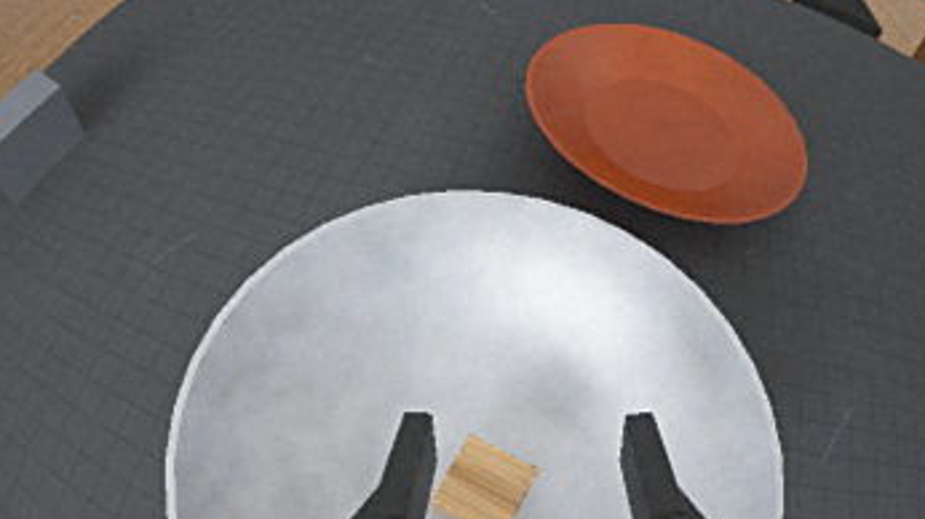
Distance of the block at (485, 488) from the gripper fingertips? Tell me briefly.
The fingertips are 0.033 m from the block at (485, 488).
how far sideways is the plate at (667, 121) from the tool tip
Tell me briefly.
0.086 m right.
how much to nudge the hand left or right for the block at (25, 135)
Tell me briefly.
Roughly 0.301 m left for the block at (25, 135).
